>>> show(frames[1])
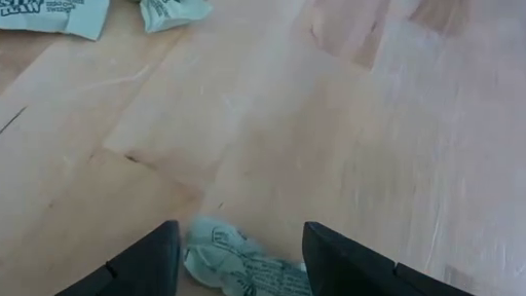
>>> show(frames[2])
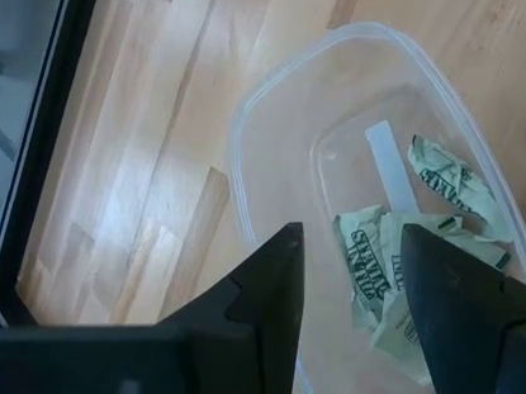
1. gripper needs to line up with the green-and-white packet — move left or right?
right
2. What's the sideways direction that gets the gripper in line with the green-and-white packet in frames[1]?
left
